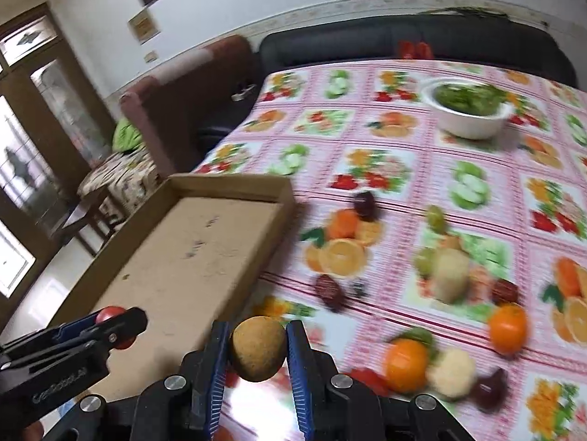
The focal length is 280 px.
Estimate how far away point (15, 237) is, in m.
2.11
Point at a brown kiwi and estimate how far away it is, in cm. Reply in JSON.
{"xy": [257, 348], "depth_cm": 10.9}
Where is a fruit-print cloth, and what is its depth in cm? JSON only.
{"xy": [386, 159], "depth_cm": 31.9}
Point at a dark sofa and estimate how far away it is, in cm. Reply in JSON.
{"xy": [348, 39], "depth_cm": 109.1}
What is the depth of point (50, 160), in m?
2.29
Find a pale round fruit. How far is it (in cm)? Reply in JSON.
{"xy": [453, 372], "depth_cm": 13.1}
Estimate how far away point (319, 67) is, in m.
0.49
